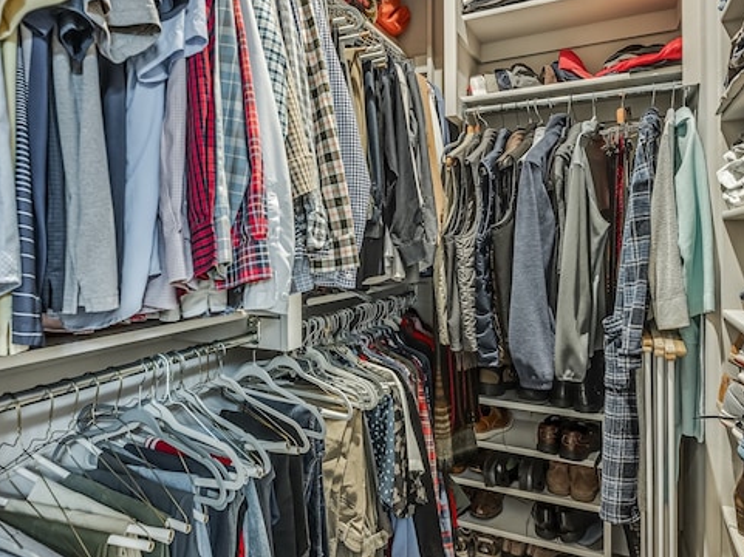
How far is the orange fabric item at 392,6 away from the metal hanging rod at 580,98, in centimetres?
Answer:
My estimate is 83.6 centimetres.
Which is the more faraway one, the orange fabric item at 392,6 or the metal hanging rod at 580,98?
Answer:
The more distant is the orange fabric item.
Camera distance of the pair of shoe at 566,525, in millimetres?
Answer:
Its depth is about 2017 millimetres.
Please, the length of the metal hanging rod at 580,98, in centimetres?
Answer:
It comes to about 72.8 centimetres.
